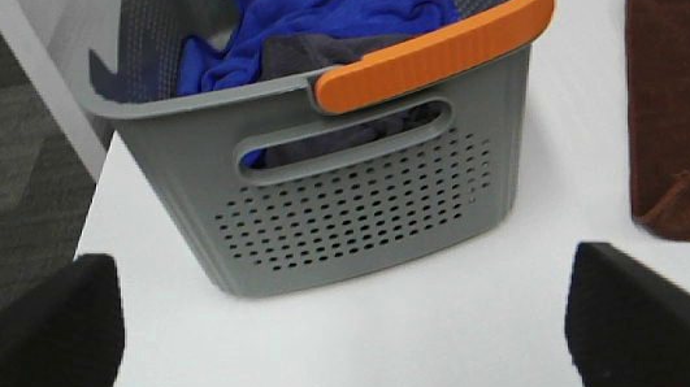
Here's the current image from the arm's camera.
**In the approach direction, what's the distance between the fingertips and the grey perforated basket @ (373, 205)? No need to be exact.**
approx. 0.25 metres

**You're trying to reach the grey perforated basket. Move left or right?**
right

